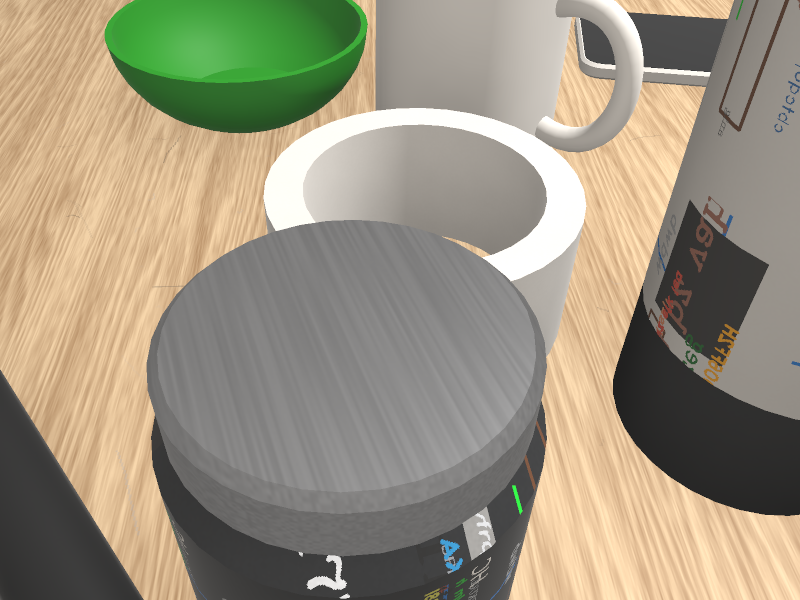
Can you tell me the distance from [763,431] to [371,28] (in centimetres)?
33.4

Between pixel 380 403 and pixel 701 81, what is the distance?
1.139ft

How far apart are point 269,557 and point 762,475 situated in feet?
0.47

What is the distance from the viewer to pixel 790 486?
197 mm

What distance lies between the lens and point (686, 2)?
0.48 meters

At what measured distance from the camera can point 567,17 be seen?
287 mm

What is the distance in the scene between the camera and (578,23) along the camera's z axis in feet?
1.42

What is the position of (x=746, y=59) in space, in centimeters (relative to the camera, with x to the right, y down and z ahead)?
(7.0, -4.9, 15.2)

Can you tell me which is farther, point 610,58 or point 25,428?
point 610,58

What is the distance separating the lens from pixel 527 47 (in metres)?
0.28

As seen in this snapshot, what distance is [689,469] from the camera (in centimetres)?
20.8

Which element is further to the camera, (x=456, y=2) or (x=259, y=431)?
(x=456, y=2)

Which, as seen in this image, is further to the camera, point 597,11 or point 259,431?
point 597,11

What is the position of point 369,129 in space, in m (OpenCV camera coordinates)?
(-0.011, -0.059, 0.260)

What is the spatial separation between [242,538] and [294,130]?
0.876 ft

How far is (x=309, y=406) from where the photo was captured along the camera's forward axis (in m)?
0.11

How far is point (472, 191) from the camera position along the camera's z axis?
27.6cm
